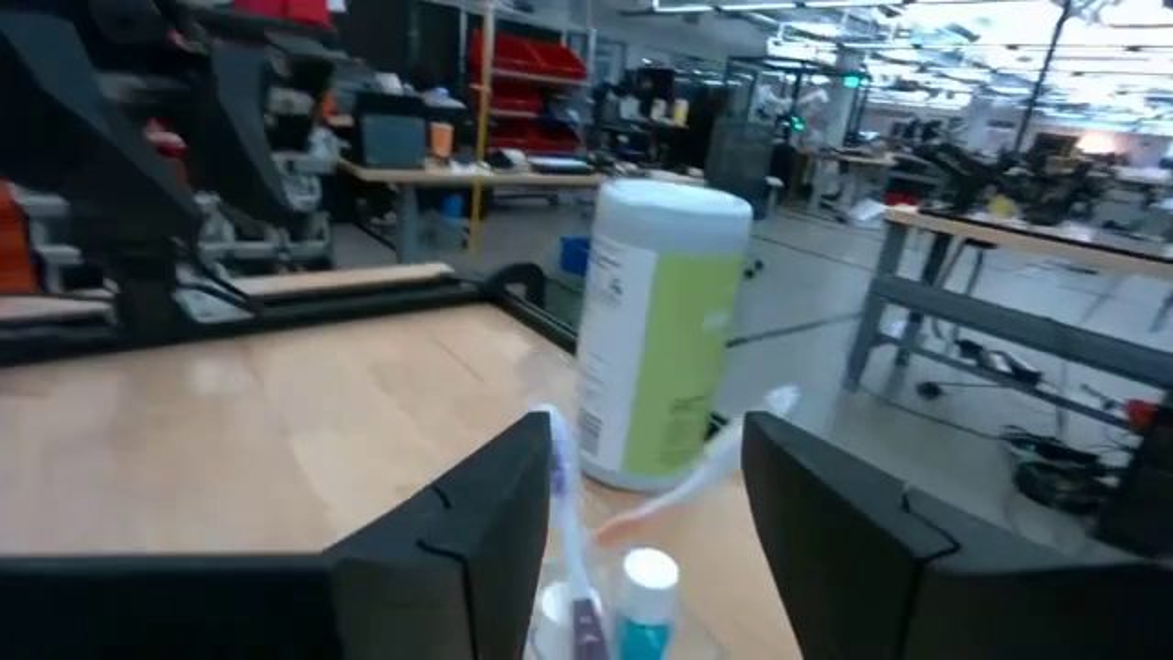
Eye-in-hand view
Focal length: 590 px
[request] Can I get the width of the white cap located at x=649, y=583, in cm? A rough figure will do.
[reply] I'd estimate 2cm.
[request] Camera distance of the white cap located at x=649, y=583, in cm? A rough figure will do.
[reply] Its depth is about 23cm.
